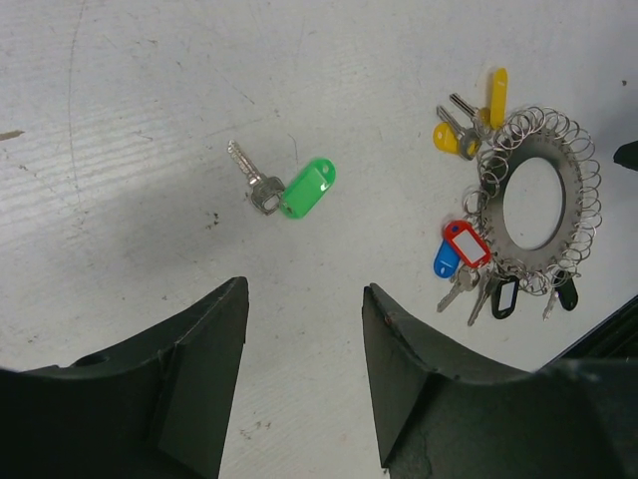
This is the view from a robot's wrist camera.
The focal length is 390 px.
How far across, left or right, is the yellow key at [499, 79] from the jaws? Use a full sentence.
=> The off-center distance of the yellow key at [499, 79] from the gripper centerline is 15.3 centimeters to the right.
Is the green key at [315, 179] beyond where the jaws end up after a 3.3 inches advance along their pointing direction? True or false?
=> true
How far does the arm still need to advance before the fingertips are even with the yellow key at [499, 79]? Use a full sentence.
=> Only counting the approach direction, the yellow key at [499, 79] is forward of the fingertip plane by 23.1 centimeters.
